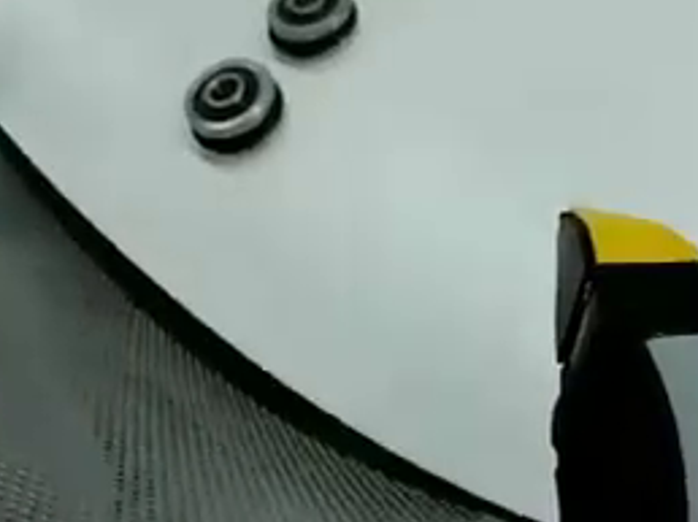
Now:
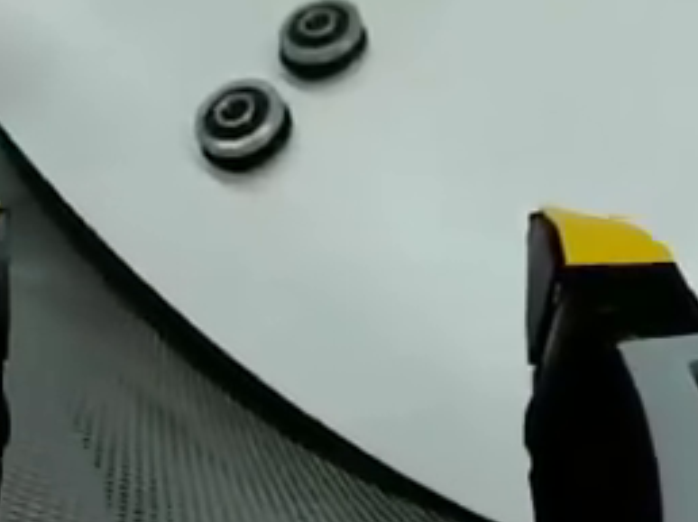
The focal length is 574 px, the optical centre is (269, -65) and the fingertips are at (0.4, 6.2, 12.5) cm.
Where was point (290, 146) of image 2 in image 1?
[282, 126]
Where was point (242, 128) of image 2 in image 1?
[232, 108]
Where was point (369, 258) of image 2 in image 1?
[366, 240]
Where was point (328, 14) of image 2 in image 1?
out of view
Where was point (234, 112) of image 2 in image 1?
[223, 92]
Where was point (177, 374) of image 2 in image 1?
[171, 358]
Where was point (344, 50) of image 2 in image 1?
[334, 26]
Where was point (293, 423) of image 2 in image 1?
[293, 408]
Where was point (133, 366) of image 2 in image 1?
[127, 351]
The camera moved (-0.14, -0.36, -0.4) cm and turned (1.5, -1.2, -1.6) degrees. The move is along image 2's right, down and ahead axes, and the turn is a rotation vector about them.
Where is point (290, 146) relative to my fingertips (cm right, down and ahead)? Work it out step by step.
In image 1: (282, 126)
Lens distortion: small
Without the rotation = (282, 126) rotated by (-1.5, 1.2, 1.6) degrees = (289, 143)
Parallax in y = 143 - 146 = -3 px, too small to triangulate
Depth ~ 24.4 cm
Right of the camera ~ 0.9 cm
Down from the camera ~ 9.4 cm
From the fingertips = (right, down, depth) - fingertips = (0.9, 9.4, 24.4) - (0.4, 6.2, 12.5) = (0.5, 3.2, 11.9) cm
Would the fingertips close on that exact spot? no
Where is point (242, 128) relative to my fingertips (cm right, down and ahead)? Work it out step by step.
In image 1: (232, 108)
Lens distortion: small
Without the rotation = (232, 108) rotated by (-1.5, 1.2, 1.6) degrees = (239, 123)
Parallax in y = 123 - 128 = -5 px, too small to triangulate
Depth ~ 23.9 cm
Right of the camera ~ -1.2 cm
Down from the camera ~ 8.4 cm
From the fingertips = (right, down, depth) - fingertips = (-1.2, 8.4, 23.9) - (0.4, 6.2, 12.5) = (-1.6, 2.2, 11.4) cm
Would the fingertips close on that exact spot? no
